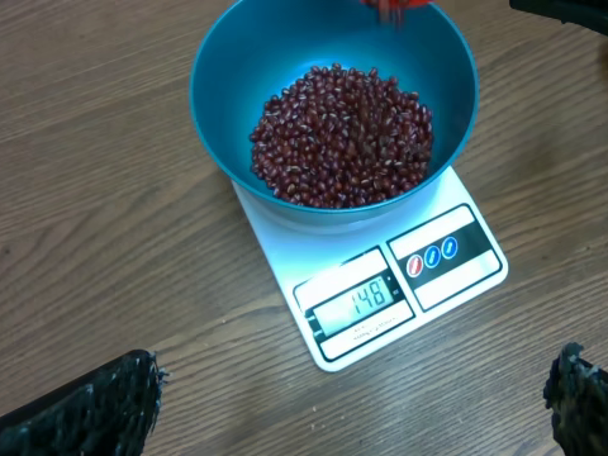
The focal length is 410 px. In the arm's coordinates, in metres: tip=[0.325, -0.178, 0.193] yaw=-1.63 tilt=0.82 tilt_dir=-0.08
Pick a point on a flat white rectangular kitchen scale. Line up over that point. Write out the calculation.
Flat white rectangular kitchen scale: pixel (466, 271)
Spot straight below the gripper: (349, 380)
Error right in the picture ~ 0.083 m
Error up in the picture ~ 0.074 m
Picture right, in the arm's axes = (cos(yaw), sin(yaw)) = (cos(-1.63), sin(-1.63)) = (-0.059, -0.998)
Picture up, in the arm's axes = (-sin(yaw), cos(yaw)) = (0.998, -0.059)
Move = error right * picture right + error up * picture up = 0.083 * (-0.059, -0.998) + 0.074 * (0.998, -0.059) = (0.069, -0.087) m
Target = tip + move = (0.325, -0.178) + (0.069, -0.087) = (0.394, -0.265) m
Length of the move = sqrt(0.069**2 + (-0.087)**2) = 0.111 m
Lined up to begin with (within 0.02 m)? 0.111 >= 0.02, so no
